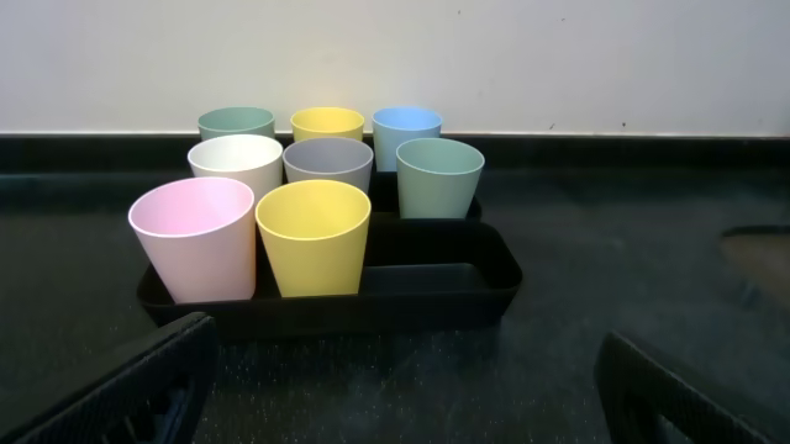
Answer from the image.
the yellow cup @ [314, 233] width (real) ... 0.06 m
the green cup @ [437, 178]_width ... 0.07 m
